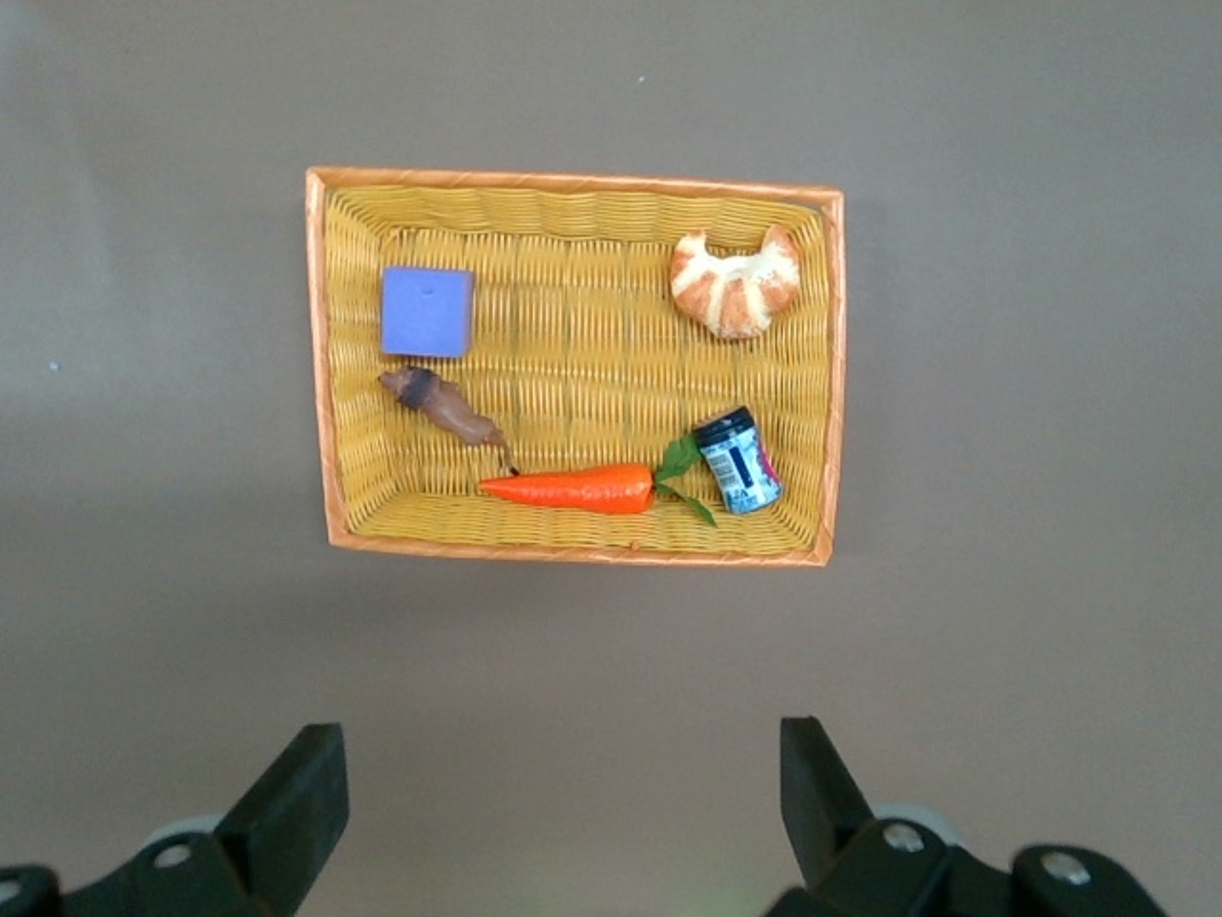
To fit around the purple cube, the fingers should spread 6.4cm.
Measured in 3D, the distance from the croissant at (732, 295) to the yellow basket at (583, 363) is 13.6cm.
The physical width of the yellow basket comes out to 39.8cm.
